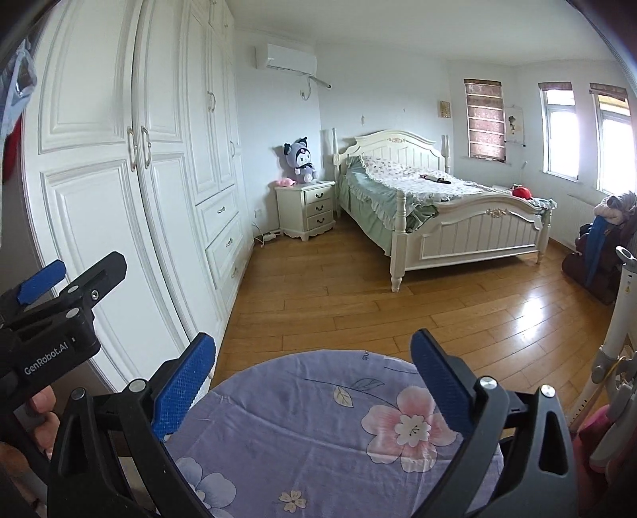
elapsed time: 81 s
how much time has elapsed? 81 s
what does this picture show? a bright bedroom with white furniture and a wooden floor, seen past black gripper jaws with blue pads over a round surface covered in a purple floral cloth.
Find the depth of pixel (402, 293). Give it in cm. 162 centimeters.
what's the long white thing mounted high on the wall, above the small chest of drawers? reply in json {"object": "air conditioner"}
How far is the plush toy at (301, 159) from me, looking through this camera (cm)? 263 centimeters.
